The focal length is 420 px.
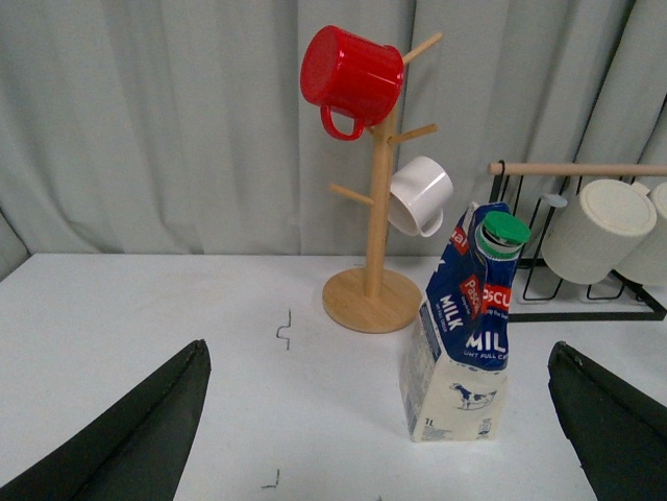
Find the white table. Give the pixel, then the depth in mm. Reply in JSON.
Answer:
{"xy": [157, 303], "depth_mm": 535}

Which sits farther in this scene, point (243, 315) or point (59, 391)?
point (243, 315)

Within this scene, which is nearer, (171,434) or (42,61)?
(171,434)

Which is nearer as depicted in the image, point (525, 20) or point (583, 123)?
point (525, 20)

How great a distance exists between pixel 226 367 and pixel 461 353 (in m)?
0.26

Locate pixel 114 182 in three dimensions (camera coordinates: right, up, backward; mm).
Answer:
(-285, 98, -538)

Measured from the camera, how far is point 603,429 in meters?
0.08

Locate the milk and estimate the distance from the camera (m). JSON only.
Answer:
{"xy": [463, 351], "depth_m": 0.294}

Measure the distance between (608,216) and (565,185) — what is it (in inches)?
4.96

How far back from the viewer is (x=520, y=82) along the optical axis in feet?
1.61

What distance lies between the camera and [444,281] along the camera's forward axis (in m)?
0.35

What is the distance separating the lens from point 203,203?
56.0 cm

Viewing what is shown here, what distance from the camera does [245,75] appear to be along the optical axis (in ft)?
1.53

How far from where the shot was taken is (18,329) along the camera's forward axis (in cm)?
49.1

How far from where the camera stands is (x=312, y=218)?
1.901 feet

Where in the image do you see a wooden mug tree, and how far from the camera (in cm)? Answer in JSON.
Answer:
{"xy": [375, 251], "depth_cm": 48.7}

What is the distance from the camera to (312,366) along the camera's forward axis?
0.45 metres

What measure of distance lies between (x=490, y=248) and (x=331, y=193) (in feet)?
1.01

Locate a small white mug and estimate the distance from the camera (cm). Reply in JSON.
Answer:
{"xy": [419, 195], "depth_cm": 46.0}

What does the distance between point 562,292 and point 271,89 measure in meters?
0.45

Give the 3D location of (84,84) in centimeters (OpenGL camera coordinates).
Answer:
(-28.0, 19.5, -46.4)

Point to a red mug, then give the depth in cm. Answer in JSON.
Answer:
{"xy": [352, 74], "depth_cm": 34.7}
